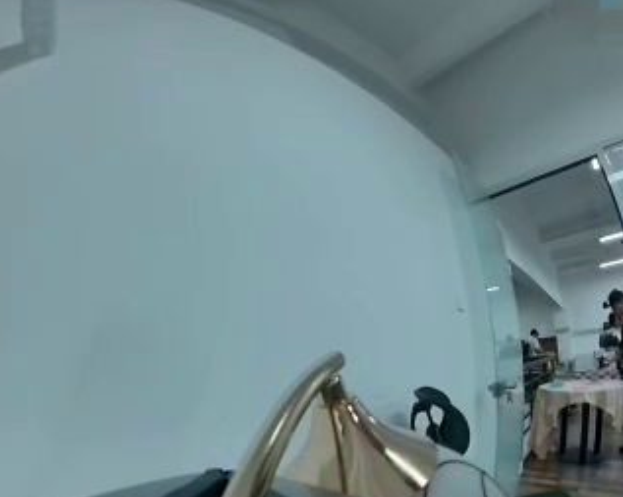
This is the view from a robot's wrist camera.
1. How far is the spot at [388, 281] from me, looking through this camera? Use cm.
108.7 centimeters
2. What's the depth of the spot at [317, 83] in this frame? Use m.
1.261 meters
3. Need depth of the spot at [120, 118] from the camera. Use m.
0.620 meters
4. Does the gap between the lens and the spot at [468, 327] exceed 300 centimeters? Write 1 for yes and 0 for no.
0
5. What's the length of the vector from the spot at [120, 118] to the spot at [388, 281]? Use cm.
96.1 centimeters
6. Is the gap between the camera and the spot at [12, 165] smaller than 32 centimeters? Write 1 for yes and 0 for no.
0
